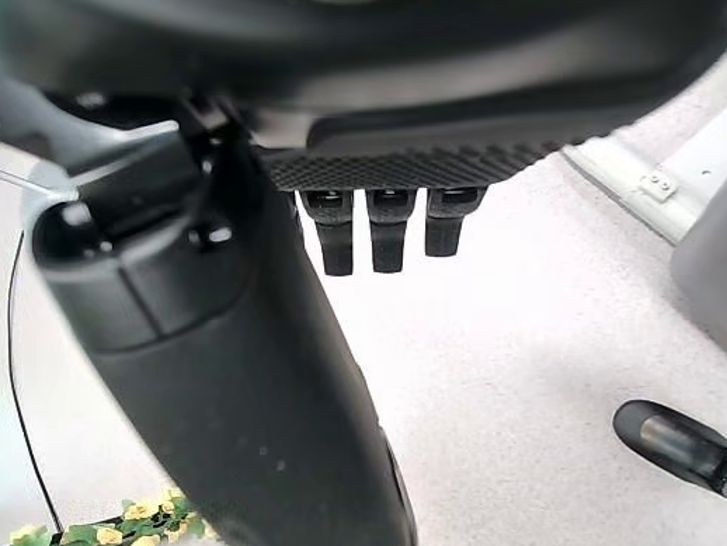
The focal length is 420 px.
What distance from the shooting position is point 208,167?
0.193 ft

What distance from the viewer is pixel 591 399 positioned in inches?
22.45

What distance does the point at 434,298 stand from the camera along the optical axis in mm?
671

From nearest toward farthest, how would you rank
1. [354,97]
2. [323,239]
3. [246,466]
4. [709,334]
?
1. [354,97]
2. [246,466]
3. [323,239]
4. [709,334]

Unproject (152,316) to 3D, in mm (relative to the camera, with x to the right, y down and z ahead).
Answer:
(-31, 6, 60)

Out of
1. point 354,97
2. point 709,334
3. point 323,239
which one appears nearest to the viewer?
point 354,97

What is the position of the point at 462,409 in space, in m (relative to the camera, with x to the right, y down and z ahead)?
(0.147, 0.202, 0.621)

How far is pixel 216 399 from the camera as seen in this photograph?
6.9 cm

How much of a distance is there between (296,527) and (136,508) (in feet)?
2.156

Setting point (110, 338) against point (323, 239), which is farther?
point (323, 239)

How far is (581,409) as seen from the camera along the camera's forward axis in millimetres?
571

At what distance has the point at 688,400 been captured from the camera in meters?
0.535

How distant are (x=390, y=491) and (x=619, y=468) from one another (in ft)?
1.895

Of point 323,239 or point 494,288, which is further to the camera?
point 494,288

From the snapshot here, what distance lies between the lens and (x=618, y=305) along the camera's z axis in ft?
1.915

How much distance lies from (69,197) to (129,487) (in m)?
0.947

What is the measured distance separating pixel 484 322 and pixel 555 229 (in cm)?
16.3

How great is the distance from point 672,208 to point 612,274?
0.105 m

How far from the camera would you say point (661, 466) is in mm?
523

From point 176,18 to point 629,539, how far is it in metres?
0.694

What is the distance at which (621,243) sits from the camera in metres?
0.600

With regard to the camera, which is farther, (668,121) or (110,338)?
(668,121)

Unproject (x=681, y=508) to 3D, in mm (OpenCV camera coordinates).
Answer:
(386, 287, 512)
